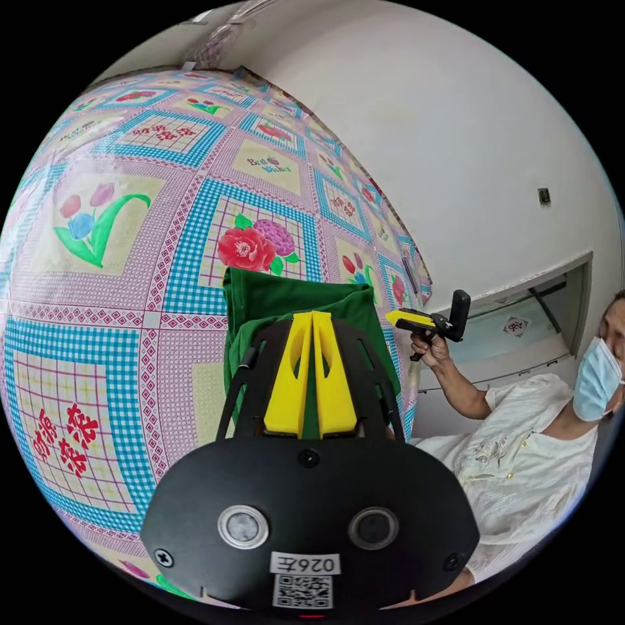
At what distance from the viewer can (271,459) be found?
0.045 m

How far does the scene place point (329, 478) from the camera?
0.041m

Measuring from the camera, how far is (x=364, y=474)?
0.042 metres

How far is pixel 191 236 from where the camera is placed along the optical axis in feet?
0.535

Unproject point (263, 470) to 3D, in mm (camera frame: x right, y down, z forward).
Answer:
(-16, 46, 43)

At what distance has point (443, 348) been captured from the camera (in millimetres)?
353

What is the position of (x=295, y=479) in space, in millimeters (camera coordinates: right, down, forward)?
(-6, 47, 41)

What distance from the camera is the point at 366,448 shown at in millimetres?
49

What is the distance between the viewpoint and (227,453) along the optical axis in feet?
0.149

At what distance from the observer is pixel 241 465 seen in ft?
0.140

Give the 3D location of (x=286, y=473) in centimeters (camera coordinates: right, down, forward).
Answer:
(-0.9, 4.6, 4.2)

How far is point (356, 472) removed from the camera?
4.3 cm
